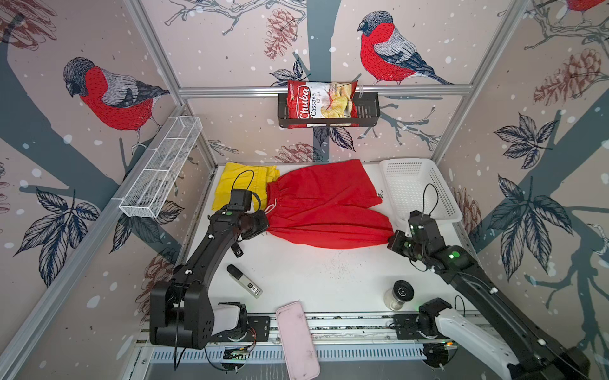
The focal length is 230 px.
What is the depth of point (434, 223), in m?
0.594
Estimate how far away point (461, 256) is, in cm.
54.1
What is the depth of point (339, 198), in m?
1.088
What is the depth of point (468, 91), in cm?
95.7
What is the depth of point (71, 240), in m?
0.546
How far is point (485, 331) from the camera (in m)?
0.742
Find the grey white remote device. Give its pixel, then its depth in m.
(252, 288), 0.798 m
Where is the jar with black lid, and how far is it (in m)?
(401, 292), 0.713 m
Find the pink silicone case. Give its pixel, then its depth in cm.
(299, 346), 69.3 cm
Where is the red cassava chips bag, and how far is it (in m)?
(306, 100), 0.909 m
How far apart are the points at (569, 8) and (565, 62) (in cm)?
14.1
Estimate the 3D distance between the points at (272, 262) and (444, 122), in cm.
101.2
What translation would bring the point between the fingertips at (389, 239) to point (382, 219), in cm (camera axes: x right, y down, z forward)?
1.6, -4.9, 12.7
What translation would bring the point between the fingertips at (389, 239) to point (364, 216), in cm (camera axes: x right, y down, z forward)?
-6.0, -6.3, 11.5
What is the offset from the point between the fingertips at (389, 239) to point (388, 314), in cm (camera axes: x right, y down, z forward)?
-1.4, 24.9, -2.8
